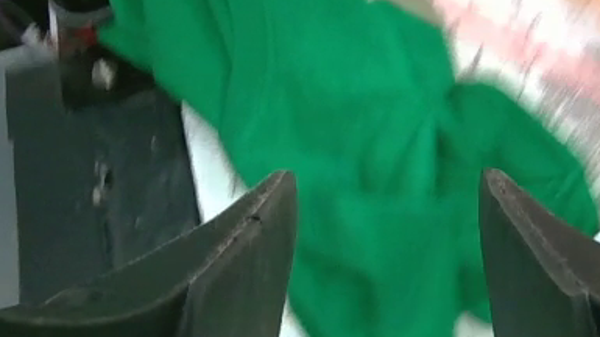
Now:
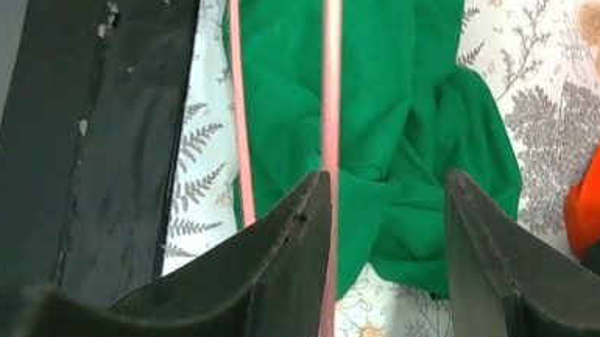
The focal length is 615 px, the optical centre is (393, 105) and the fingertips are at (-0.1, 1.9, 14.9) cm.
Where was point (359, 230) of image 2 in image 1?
[431, 274]
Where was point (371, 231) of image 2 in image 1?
[447, 273]
